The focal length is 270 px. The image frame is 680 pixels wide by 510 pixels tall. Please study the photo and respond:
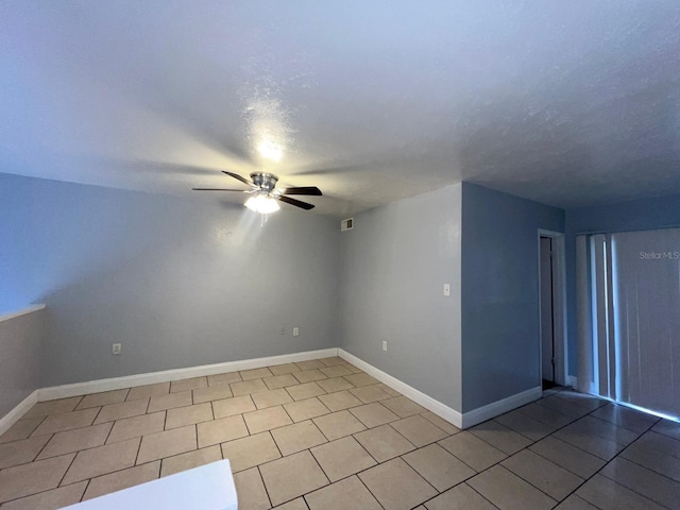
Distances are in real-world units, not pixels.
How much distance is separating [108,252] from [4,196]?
1008mm

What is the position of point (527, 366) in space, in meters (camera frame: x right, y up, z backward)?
(2.16, -1.28, -3.13)

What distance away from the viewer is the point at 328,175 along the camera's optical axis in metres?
2.63

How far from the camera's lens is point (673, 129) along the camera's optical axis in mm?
1682

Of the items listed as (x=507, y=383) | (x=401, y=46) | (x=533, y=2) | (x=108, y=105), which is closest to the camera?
(x=533, y=2)

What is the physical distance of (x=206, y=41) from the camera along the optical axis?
1.11m

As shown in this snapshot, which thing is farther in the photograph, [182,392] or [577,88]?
[182,392]

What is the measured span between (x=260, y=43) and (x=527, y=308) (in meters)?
3.57

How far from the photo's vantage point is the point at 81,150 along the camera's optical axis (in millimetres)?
2186

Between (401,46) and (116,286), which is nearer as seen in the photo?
(401,46)

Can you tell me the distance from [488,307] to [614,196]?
1.97m

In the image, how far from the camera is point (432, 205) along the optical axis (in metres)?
3.01

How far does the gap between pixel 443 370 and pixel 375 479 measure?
1260mm

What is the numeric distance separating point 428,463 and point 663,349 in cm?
302

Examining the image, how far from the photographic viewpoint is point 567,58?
1.15 meters

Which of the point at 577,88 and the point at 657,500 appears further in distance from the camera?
the point at 657,500

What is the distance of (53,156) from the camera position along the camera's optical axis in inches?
91.4

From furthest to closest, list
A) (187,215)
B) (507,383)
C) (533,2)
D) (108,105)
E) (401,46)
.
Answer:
(187,215) > (507,383) > (108,105) > (401,46) > (533,2)

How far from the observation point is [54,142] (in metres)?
2.07

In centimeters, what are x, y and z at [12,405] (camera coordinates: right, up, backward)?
(-299, -137, -247)

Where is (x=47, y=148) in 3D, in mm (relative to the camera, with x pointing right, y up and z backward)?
(-2331, 850, -2160)

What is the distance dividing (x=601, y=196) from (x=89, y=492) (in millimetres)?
5247

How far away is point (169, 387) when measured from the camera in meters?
3.30
